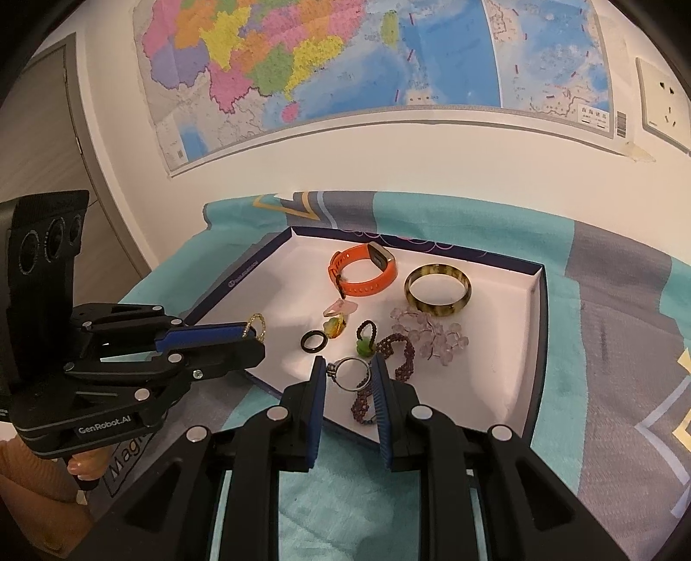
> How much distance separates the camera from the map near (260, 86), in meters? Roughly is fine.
That's 0.29 meters.
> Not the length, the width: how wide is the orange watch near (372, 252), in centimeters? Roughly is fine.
I'd estimate 6 centimeters.
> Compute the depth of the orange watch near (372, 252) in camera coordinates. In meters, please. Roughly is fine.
Around 0.27 meters.
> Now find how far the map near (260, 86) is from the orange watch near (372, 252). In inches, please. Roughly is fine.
~13 inches
